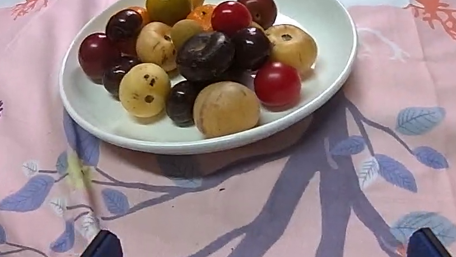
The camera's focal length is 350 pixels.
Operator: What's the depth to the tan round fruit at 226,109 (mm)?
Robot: Somewhere near 207 millimeters.
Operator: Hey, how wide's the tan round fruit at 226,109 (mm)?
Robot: Roughly 42 millimeters.
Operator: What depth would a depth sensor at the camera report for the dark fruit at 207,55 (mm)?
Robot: The depth is 219 millimeters.
